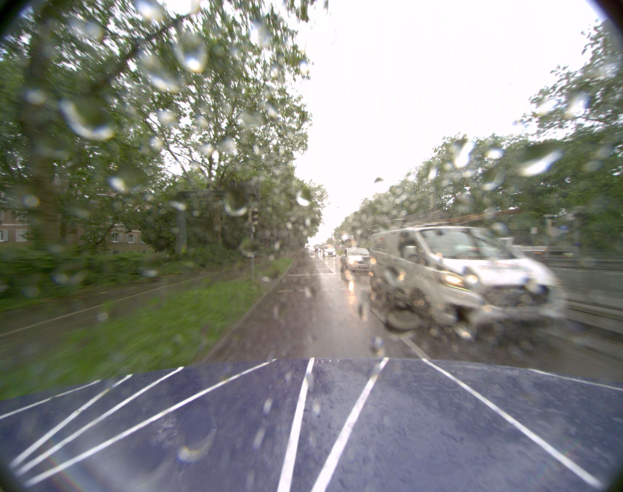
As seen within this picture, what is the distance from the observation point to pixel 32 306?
5324 millimetres

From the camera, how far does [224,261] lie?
53.5 feet

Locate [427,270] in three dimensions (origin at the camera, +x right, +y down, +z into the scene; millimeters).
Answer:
(2013, 393, 3825)

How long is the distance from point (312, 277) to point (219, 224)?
407 inches

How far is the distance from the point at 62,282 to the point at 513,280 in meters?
10.4

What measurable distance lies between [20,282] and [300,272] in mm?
10942

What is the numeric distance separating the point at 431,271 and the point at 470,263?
612 mm

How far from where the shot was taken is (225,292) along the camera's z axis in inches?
261

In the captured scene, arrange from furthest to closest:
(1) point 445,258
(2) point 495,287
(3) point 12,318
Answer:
1. (3) point 12,318
2. (1) point 445,258
3. (2) point 495,287

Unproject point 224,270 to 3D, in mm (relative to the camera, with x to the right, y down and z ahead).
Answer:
(-5676, 1446, 14112)

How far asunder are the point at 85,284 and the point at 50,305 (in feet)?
3.87

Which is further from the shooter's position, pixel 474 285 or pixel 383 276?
pixel 383 276

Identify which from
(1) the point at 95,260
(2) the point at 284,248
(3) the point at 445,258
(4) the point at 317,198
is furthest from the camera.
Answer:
(2) the point at 284,248

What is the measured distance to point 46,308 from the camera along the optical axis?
5.48 meters

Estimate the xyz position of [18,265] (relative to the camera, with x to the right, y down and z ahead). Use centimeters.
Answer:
(-686, 40, 509)

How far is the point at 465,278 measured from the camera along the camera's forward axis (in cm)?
337

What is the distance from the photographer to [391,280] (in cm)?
528

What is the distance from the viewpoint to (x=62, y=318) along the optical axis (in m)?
4.77

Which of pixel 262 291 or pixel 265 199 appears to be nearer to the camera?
pixel 262 291

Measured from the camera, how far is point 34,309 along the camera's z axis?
5239 millimetres

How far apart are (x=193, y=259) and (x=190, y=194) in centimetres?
373

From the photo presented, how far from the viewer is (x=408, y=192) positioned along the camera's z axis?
139 feet

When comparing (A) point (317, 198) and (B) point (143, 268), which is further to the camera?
(A) point (317, 198)
